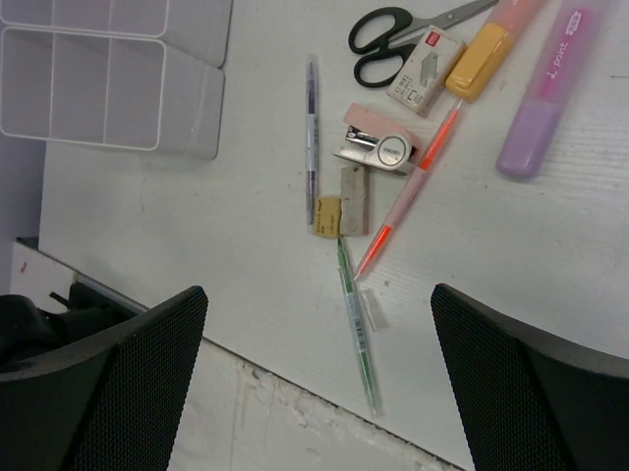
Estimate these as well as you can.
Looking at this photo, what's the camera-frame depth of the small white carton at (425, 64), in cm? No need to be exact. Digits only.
26

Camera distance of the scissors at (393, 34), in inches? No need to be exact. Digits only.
11

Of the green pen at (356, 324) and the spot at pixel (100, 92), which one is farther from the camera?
spot at pixel (100, 92)

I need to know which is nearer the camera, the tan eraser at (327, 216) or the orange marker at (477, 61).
orange marker

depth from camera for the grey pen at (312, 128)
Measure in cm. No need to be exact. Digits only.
33

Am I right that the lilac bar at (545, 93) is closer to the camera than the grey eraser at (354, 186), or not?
yep

